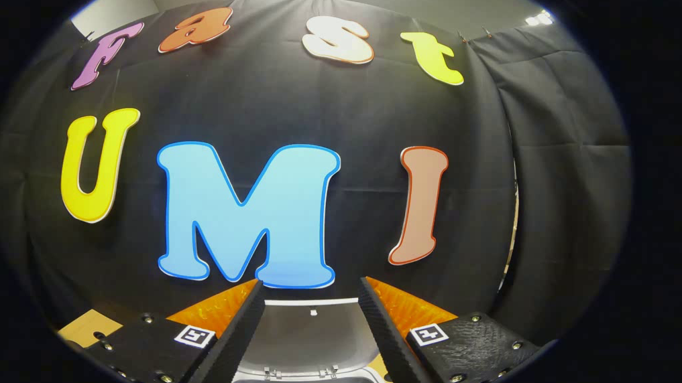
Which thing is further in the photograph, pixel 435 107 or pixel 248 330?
pixel 435 107

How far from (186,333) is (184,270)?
34.6 centimetres

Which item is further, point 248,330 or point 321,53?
point 321,53

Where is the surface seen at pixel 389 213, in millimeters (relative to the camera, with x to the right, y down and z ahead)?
(98, 51, 417)

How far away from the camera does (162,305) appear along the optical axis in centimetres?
27.4

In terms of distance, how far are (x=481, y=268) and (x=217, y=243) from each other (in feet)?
2.240

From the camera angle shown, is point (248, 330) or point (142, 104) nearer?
point (248, 330)

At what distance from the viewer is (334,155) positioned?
366mm

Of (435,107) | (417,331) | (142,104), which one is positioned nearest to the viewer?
(417,331)

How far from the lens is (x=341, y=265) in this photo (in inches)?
15.12

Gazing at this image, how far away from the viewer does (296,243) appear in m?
0.344

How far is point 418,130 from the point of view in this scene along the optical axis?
17.45 inches

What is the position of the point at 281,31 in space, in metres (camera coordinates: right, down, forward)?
(-0.125, -0.452, 0.365)

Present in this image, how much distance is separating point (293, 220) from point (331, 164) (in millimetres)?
127

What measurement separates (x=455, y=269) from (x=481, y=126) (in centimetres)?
47.6

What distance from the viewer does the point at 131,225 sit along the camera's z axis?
25.9 cm

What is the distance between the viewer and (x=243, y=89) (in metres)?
0.336

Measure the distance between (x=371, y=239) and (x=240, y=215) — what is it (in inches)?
9.88

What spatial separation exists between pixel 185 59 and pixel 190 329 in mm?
556

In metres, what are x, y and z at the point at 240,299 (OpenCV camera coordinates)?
(-0.059, 0.076, 0.103)

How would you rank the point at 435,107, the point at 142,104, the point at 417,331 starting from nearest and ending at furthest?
the point at 417,331 < the point at 142,104 < the point at 435,107

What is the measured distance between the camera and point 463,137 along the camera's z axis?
0.499 m

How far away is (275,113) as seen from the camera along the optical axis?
0.352 m
